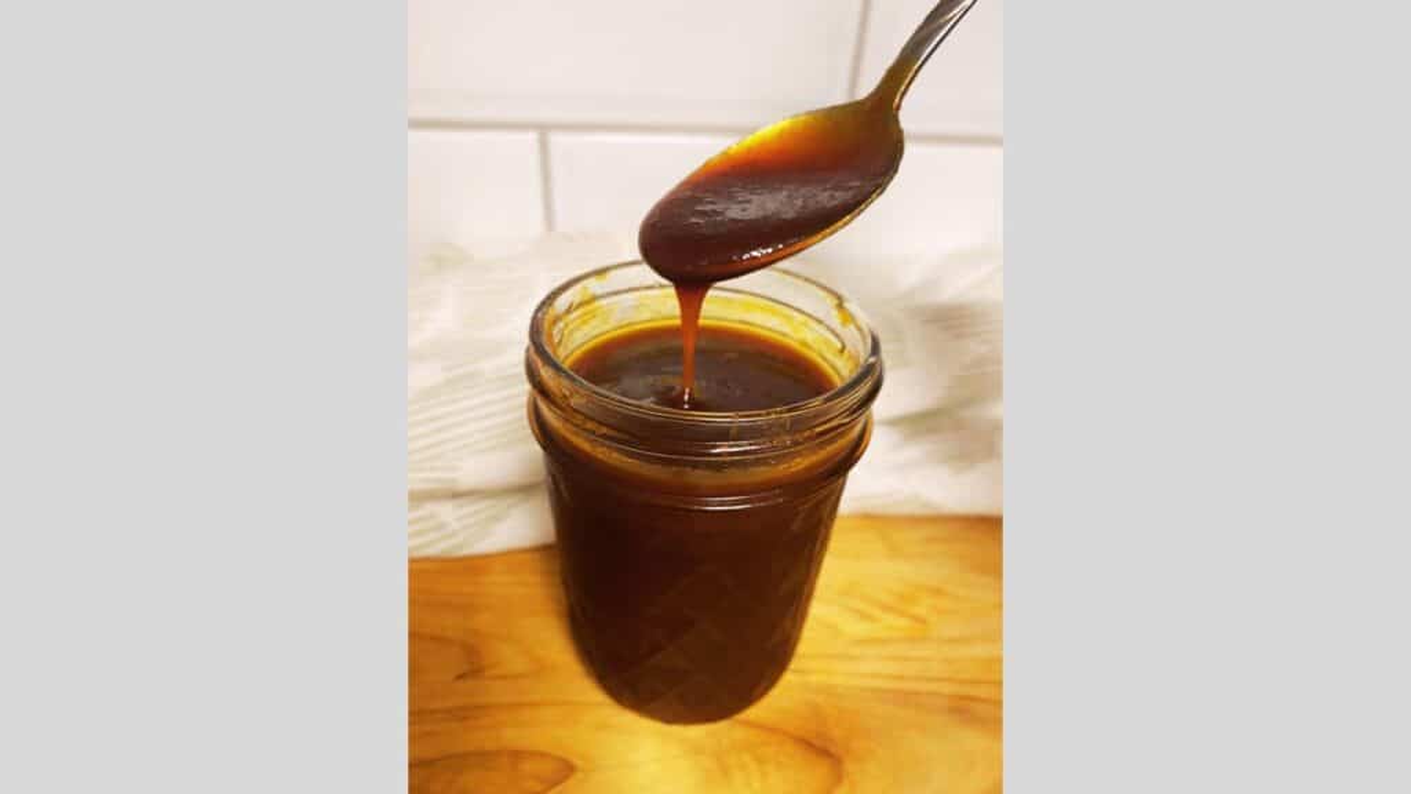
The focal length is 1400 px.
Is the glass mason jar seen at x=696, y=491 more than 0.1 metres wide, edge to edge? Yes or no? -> No.
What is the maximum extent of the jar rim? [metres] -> 0.070 metres.
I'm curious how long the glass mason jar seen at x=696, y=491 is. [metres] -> 0.091 metres.
